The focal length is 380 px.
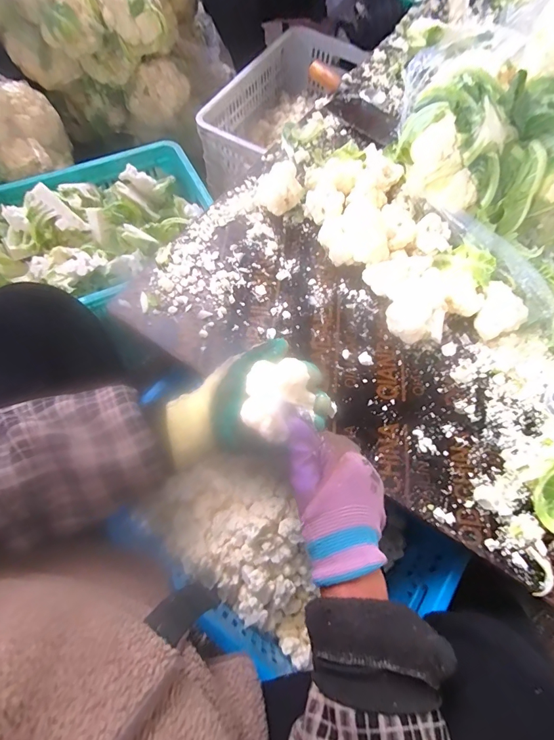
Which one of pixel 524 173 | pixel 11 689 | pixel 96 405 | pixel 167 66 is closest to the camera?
pixel 11 689

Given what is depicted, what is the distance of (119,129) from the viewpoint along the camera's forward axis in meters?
1.179

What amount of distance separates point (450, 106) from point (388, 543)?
75.5 cm

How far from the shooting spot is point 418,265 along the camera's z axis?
0.597m

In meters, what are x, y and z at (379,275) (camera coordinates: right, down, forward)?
(0.162, -0.148, 0.602)

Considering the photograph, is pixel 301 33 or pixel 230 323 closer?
pixel 230 323

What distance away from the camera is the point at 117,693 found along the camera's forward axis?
21.3 centimetres

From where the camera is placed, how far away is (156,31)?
0.896 metres

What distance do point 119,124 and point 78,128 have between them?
146 mm

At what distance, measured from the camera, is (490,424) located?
0.536 meters

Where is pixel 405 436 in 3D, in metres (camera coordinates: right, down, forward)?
(0.175, 0.090, 0.518)

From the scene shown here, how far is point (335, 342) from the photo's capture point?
57.2 cm

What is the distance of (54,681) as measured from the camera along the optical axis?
20.2 cm

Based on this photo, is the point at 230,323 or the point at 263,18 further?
the point at 263,18

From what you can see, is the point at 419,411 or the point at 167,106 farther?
the point at 167,106

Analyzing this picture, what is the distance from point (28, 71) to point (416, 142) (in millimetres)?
1072

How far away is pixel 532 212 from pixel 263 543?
0.718 m

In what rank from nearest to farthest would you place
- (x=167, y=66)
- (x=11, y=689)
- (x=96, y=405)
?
(x=11, y=689)
(x=96, y=405)
(x=167, y=66)

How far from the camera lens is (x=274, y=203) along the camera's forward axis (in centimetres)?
64.0

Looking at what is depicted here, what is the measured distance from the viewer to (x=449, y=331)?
0.593 meters

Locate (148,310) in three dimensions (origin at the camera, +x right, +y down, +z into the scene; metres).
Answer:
(-0.194, -0.090, 0.579)

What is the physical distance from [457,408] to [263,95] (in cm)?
105.2

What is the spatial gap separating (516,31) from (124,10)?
81.2 cm
